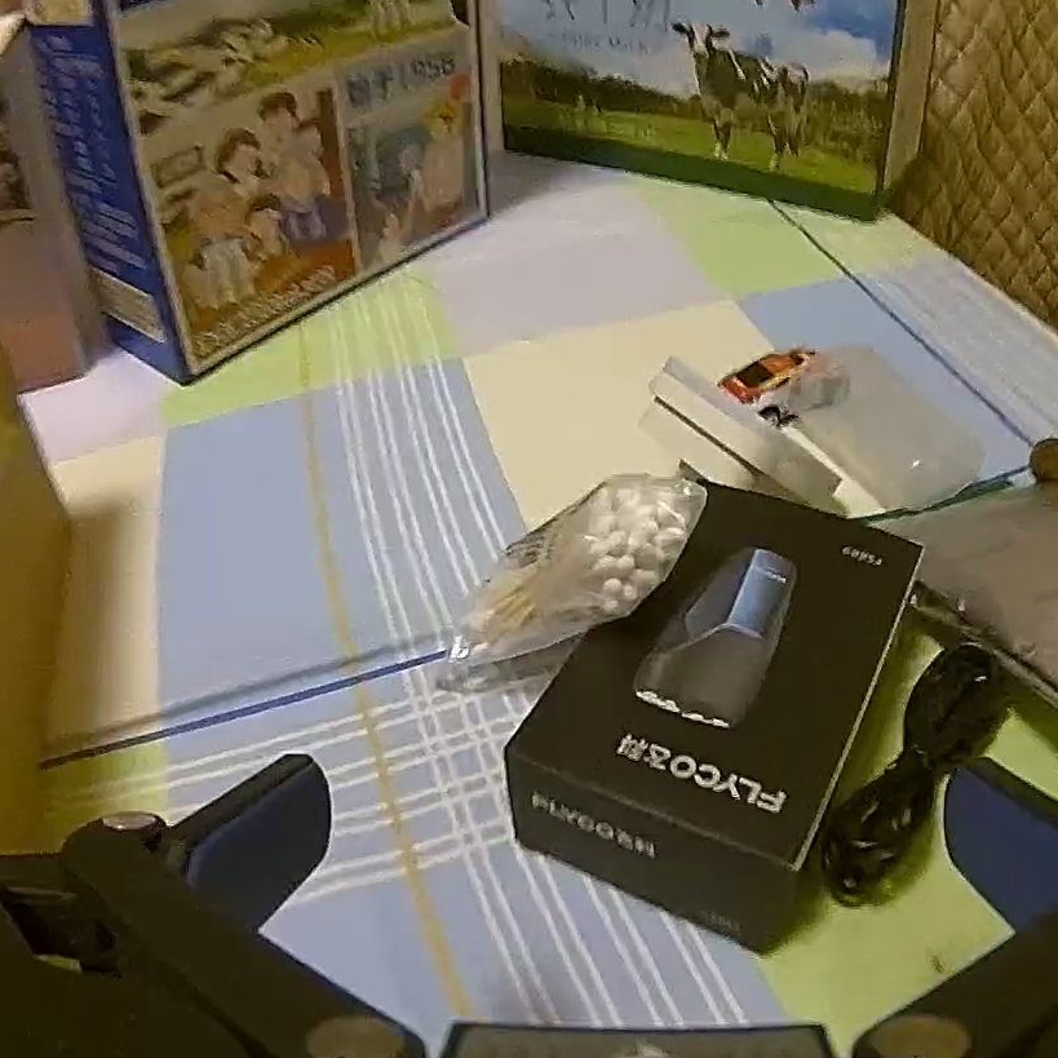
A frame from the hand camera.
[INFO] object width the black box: 3.1 in
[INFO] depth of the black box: 9.5 in
